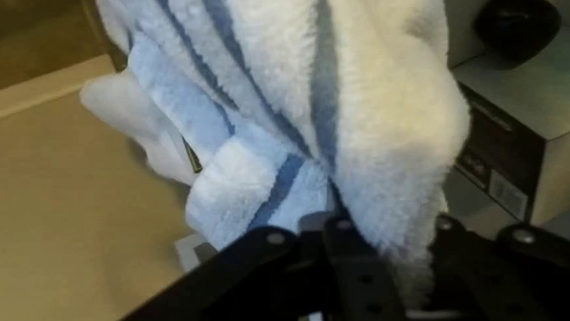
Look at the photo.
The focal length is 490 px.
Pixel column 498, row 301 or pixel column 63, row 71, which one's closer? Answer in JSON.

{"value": "pixel column 498, row 301"}

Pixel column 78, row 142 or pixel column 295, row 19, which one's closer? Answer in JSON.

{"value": "pixel column 295, row 19"}

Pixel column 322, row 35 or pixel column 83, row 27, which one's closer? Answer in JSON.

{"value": "pixel column 322, row 35"}

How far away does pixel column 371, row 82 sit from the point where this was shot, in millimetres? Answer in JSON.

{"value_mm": 117}

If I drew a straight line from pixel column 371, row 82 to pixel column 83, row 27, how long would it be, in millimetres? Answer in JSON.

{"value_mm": 1066}

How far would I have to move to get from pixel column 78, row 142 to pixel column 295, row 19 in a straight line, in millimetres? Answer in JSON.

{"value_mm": 963}

